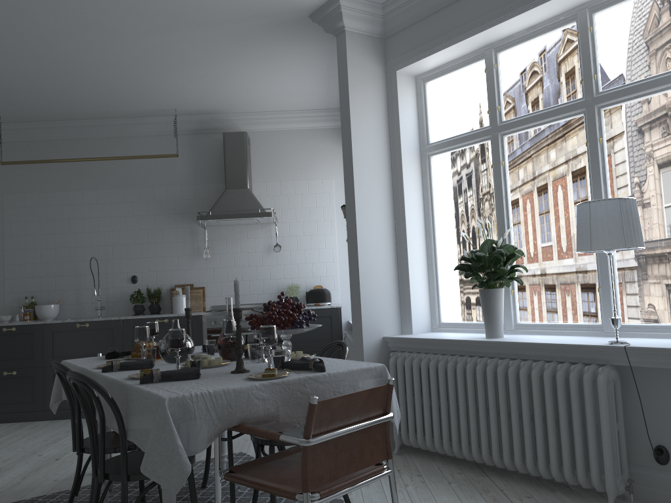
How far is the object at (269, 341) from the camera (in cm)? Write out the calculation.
Edge pixels: (267, 325), (272, 368)
Actual size ≈ 20.1 cm
Size in pixels = sqrt((272 - 267)^2 + (368 - 325)^2) = 43 px
Focal length ≈ 580 px
Depth = focal length * actual size / size in pixels = 580 * 20.1 / 43 = 271.1 cm
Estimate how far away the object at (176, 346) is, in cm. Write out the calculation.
Edge pixels: (176, 328), (176, 369)
Actual size ≈ 19.7 cm
Size in pixels = 369 - 328 = 41 px
Depth = focal length * actual size / size in pixels = 580 * 19.7 / 41 = 278.7 cm
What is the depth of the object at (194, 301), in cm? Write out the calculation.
Edge pixels: (171, 300), (205, 300)
Actual size ≈ 39.6 cm
Size in pixels = 205 - 171 = 34 px
Depth = focal length * actual size / size in pixels = 580 * 39.6 / 34 = 675.5 cm
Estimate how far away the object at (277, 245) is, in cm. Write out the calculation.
Edge pixels: (276, 226), (274, 251)
Actual size ≈ 30.2 cm
Size in pixels = sqrt((276 - 274)^2 + (251 - 226)^2) = 25 px
Depth = focal length * actual size / size in pixels = 580 * 30.2 / 25 = 700.6 cm
